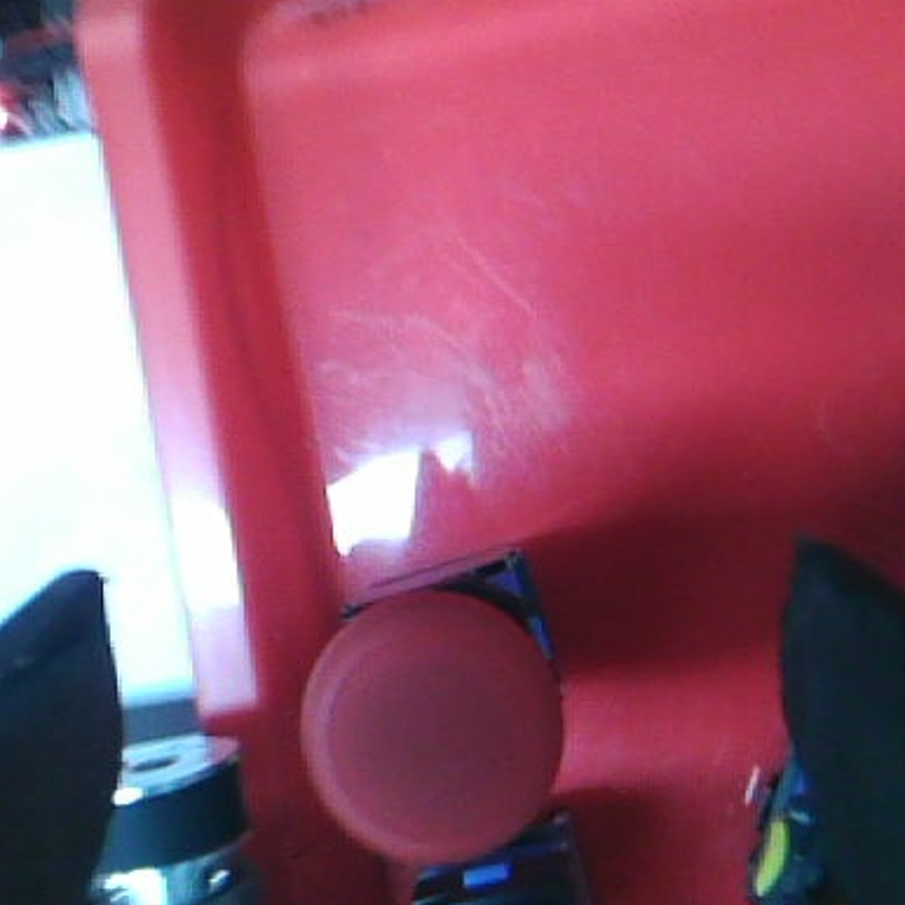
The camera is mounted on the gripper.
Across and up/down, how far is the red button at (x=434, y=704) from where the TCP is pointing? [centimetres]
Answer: 0.3cm to the left, then 3.7cm down
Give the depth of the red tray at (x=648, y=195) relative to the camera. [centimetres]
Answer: roughly 24.5cm
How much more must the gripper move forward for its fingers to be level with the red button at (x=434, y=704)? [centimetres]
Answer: roughly 3.8cm
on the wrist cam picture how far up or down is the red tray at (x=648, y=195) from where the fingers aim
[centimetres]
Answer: 1.2cm up
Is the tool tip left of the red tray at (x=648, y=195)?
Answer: yes
